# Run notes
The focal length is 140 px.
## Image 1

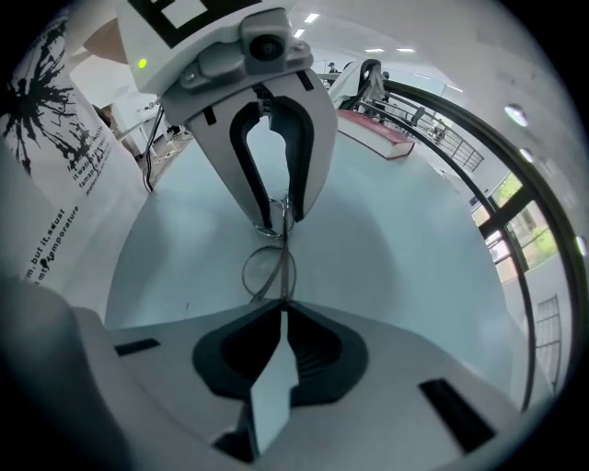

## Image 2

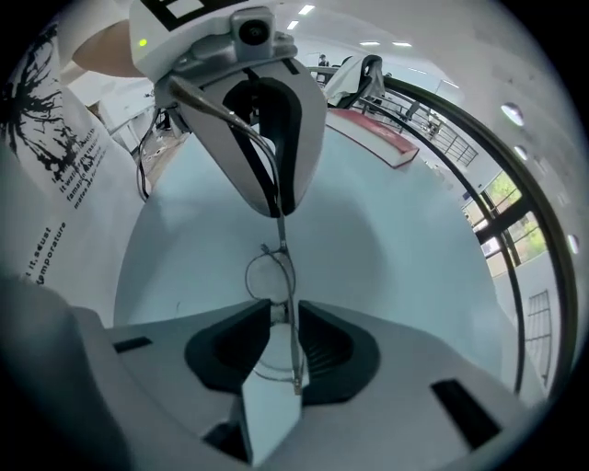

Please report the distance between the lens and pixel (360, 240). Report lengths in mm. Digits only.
186
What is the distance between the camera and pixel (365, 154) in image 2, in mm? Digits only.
312
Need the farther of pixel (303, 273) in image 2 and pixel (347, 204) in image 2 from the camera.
pixel (347, 204) in image 2
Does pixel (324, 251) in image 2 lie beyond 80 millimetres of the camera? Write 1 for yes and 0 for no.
1
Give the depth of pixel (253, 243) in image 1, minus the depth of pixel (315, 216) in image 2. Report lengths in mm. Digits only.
-33
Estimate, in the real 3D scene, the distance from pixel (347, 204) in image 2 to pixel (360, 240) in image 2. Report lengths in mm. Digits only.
66
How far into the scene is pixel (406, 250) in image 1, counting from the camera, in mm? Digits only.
169
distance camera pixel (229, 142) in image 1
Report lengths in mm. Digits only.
78
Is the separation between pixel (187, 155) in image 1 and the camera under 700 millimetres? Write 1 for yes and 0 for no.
1
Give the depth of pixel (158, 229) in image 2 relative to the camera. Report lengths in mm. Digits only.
171
